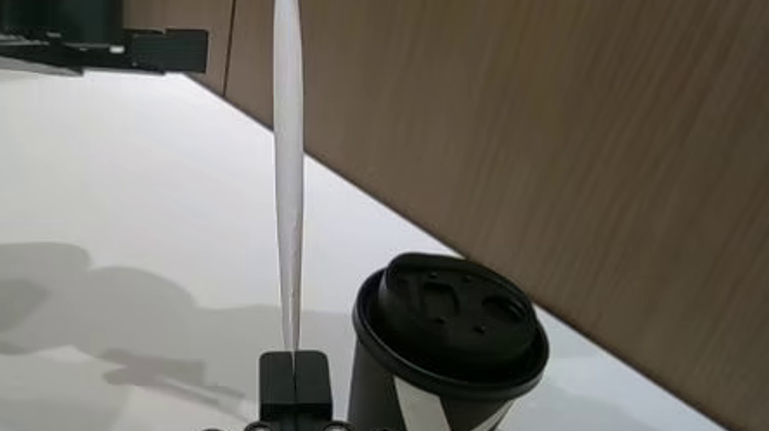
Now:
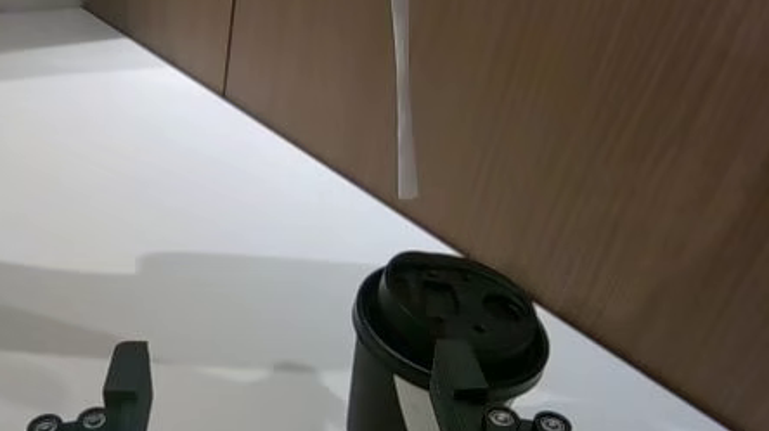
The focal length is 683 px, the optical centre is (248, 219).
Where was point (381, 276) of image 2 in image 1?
[382, 277]
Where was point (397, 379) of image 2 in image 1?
[397, 380]
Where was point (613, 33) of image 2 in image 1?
[613, 35]
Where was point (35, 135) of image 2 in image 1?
[36, 136]
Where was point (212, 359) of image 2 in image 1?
[212, 359]
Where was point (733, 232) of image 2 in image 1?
[732, 234]
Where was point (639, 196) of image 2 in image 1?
[639, 198]
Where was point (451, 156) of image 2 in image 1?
[451, 157]
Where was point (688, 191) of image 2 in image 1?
[687, 193]
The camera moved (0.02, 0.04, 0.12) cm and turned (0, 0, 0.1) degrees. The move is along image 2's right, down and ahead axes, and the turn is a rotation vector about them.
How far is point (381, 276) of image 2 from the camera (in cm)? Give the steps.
In image 1: (382, 277)
Lens distortion: small
Without the rotation = (382, 277) rotated by (0, 0, -0.1) degrees = (382, 277)
Parallax in x = 382 − 381 = 1 px, too small to triangulate
Depth ≈ 31.8 cm
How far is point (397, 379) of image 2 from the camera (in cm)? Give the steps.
In image 1: (397, 380)
Lens distortion: small
Without the rotation = (397, 380) rotated by (0, 0, -0.1) degrees = (397, 380)
Parallax in y = 380 − 379 = 1 px, too small to triangulate
Depth ≈ 29.6 cm
